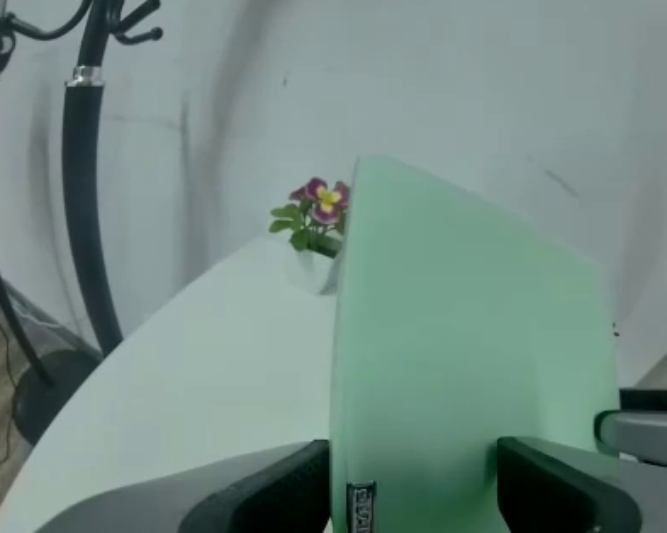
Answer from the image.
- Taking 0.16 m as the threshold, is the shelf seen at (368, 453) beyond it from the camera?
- I don't see the shelf anywhere in the frame.
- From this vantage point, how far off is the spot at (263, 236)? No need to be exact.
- around 0.48 m
